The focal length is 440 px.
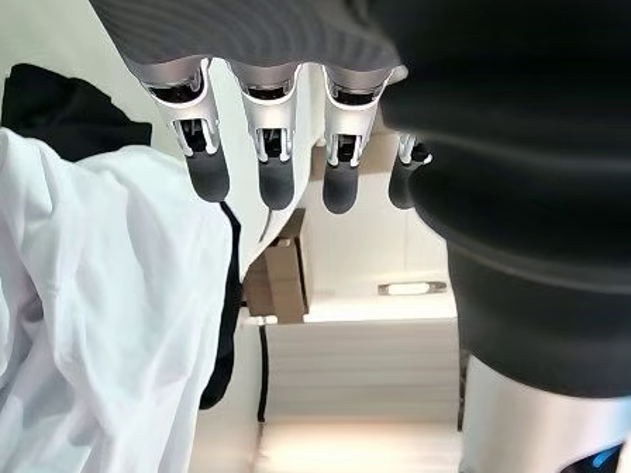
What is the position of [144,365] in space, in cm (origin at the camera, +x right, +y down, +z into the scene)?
(-10.2, 7.7, 25.2)

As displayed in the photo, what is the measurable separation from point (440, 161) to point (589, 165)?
0.062ft

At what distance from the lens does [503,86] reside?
51mm

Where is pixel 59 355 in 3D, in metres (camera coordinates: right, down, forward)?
(-0.128, 0.060, 0.211)

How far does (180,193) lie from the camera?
27.5cm

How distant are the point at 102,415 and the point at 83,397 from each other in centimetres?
1.6

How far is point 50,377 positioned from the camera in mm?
222

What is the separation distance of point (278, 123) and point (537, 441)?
0.110 meters

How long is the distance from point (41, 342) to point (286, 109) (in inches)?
7.11

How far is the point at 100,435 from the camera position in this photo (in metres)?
0.240

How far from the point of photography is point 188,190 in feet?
0.923

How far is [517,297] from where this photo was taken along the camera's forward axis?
0.183 feet

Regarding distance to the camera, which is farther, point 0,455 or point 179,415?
point 179,415

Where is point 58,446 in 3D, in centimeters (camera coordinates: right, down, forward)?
(-14.4, 11.8, 22.9)

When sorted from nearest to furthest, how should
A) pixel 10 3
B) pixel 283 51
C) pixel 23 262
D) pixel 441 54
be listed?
pixel 441 54
pixel 283 51
pixel 23 262
pixel 10 3

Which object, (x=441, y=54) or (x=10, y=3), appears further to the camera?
(x=10, y=3)

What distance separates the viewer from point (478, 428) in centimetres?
6.6

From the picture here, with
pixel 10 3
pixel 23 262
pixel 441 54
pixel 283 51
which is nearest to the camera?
pixel 441 54

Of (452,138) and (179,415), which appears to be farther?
(179,415)

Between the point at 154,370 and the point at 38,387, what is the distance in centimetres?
6.1

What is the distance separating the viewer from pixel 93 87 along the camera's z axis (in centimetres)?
32.8

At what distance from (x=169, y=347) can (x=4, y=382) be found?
0.283ft

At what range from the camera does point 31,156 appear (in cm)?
20.5
